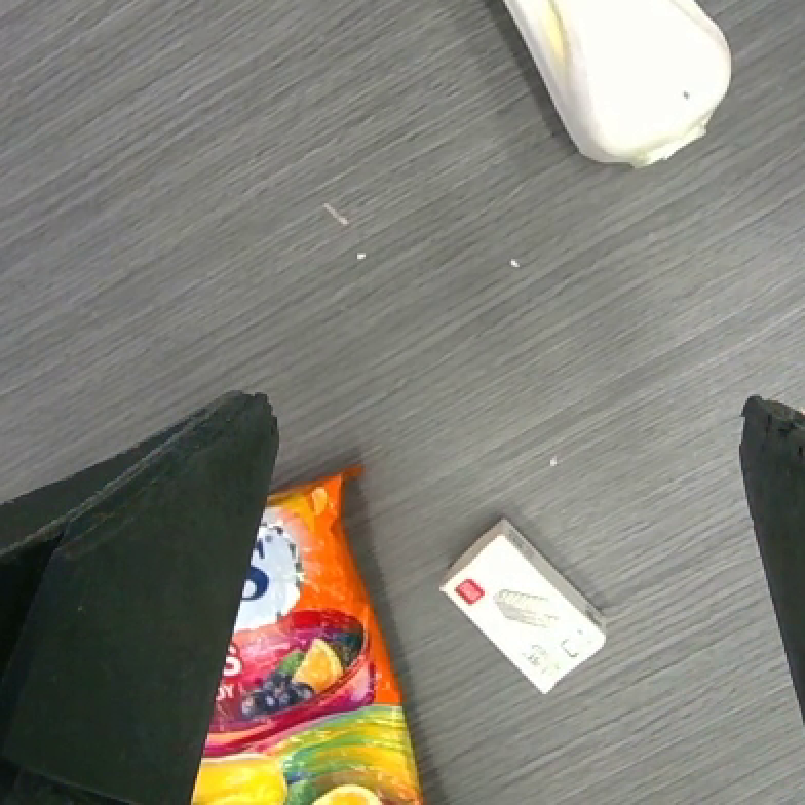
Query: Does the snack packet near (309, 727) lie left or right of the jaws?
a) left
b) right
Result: a
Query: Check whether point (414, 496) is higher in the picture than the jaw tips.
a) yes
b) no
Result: b
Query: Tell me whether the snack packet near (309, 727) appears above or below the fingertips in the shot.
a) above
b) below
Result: b
